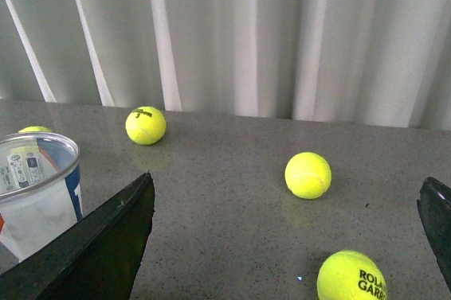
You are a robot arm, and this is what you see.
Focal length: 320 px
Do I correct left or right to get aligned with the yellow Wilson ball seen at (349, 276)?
Right.
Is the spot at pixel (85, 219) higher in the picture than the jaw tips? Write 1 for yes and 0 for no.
0.
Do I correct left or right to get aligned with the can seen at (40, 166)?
Left.
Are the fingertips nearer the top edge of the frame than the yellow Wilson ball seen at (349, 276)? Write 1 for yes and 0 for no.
1.
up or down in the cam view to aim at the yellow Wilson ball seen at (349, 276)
Down.
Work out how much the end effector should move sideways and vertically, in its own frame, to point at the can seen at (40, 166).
Left 19.4 cm; down 10.7 cm.
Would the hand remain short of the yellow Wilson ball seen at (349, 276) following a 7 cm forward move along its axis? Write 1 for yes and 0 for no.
1
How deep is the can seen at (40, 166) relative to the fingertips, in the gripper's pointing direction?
13.5 cm.
